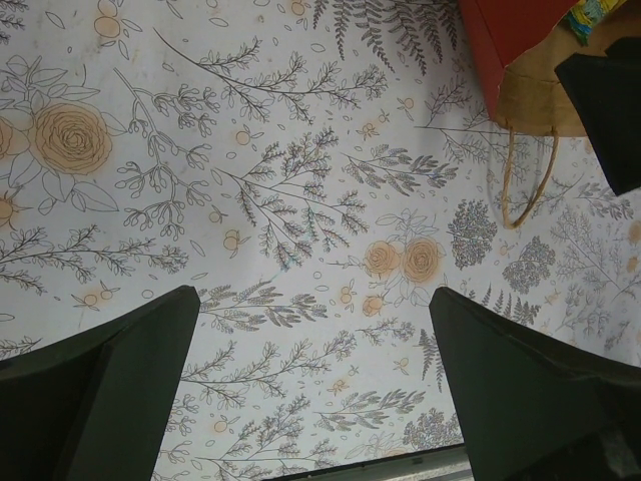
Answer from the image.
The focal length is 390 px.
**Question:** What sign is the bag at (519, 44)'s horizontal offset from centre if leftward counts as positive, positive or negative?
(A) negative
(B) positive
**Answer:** (A) negative

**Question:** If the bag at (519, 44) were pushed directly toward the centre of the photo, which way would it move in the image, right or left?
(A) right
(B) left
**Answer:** (B) left

